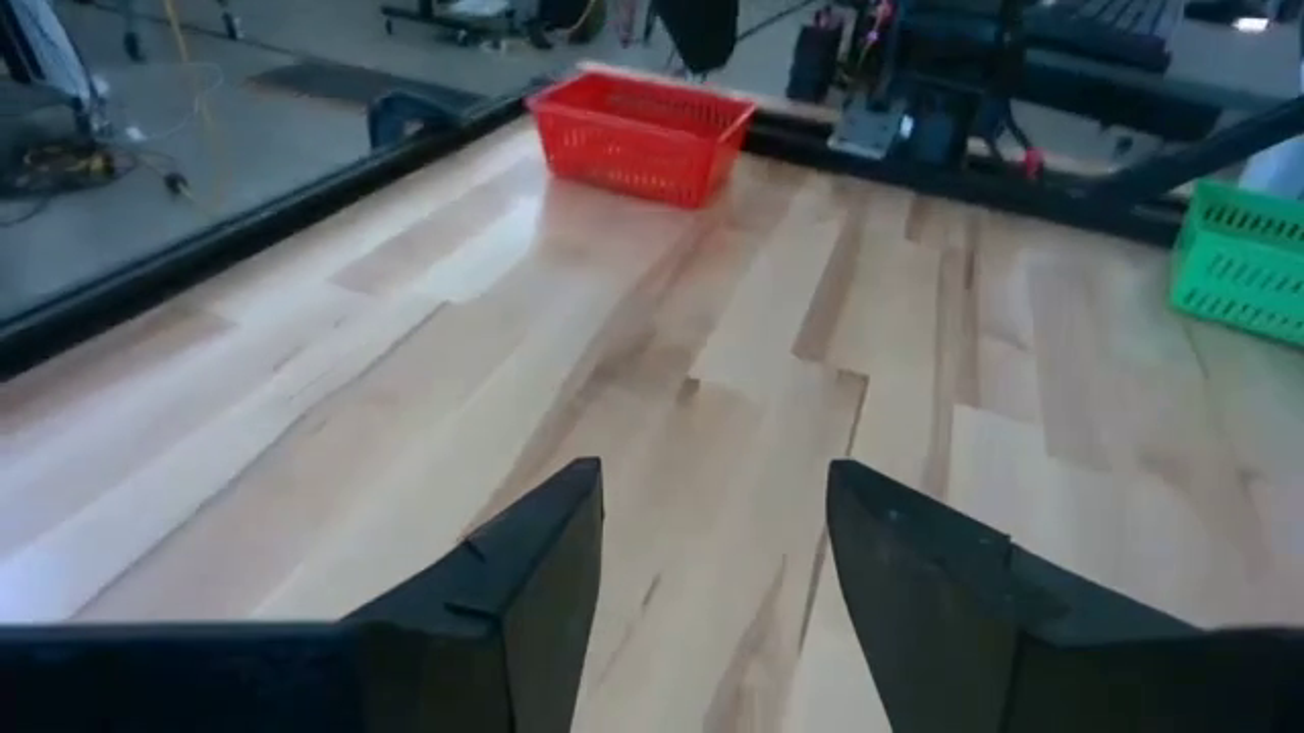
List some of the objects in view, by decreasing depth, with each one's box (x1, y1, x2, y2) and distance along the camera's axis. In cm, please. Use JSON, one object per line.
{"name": "red plastic basket", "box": [530, 71, 756, 208], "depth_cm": 46.0}
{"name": "green plastic basket", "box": [1170, 181, 1304, 344], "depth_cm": 39.5}

